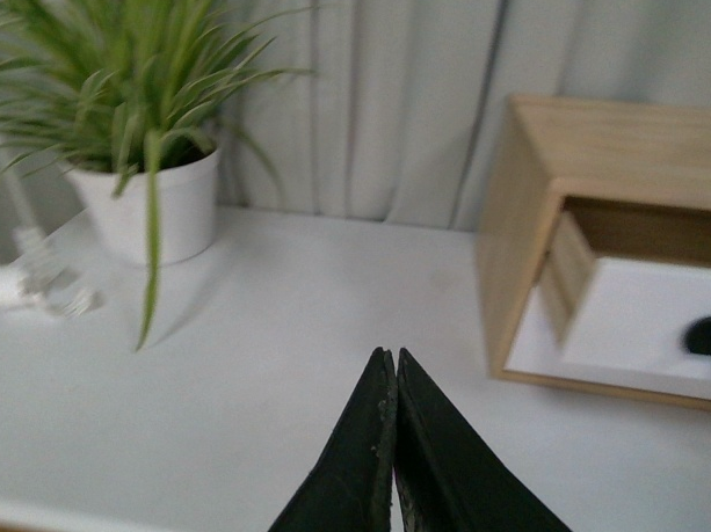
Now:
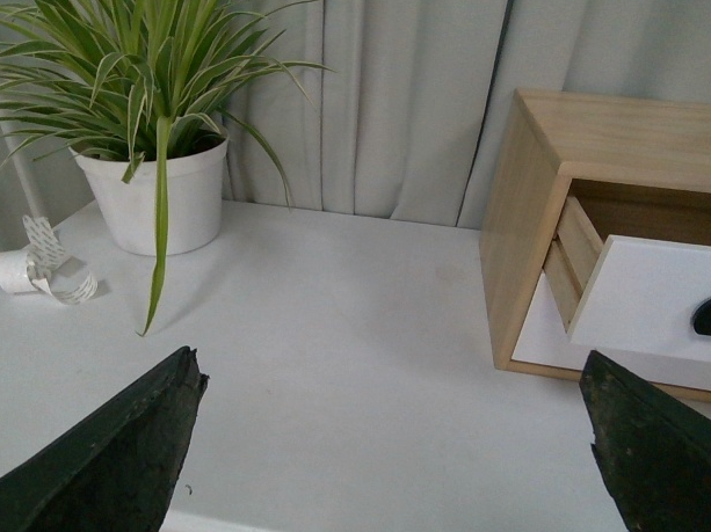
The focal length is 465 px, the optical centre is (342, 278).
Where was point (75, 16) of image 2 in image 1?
[62, 31]
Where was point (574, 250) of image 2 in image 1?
[566, 268]
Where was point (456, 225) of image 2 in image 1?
[451, 228]
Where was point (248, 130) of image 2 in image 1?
[241, 136]
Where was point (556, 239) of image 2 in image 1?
[548, 253]
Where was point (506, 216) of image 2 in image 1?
[500, 223]
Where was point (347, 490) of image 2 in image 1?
hidden
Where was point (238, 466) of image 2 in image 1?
[233, 485]
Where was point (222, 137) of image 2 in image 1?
[212, 148]
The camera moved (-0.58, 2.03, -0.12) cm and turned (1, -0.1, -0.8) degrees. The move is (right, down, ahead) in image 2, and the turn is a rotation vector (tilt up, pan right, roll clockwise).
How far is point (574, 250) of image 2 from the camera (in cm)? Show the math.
Same point in image 1: (566, 268)
Lens distortion: small
Without the rotation = (566, 268) rotated by (-1, 0.1, 0.8) degrees = (567, 279)
Parallax in y = 279 - 250 = 29 px
Pixels from centre = 279 - 278 = 1 px
Depth = (focal length * move down - pixels from centre * move ahead) / parallax = (465 * 2.03 - 1 * (-0.12)) / 29 = (943.95 - (-0.12)) / 29 = 944.07 / 29 = 32.6 cm
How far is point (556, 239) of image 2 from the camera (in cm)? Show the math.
Same point in image 1: (548, 253)
Lens distortion: small
Without the rotation = (548, 253) rotated by (-1, 0.1, 0.8) degrees = (549, 264)
Parallax in y = 264 - 239 = 25 px
Pixels from centre = 264 - 278 = -14 px
Depth = (focal length * move down - pixels from centre * move ahead) / parallax = (465 * 2.03 - (-14) * (-0.12)) / 25 = (943.95 - 1.68) / 25 = 942.27 / 25 = 37.7 cm
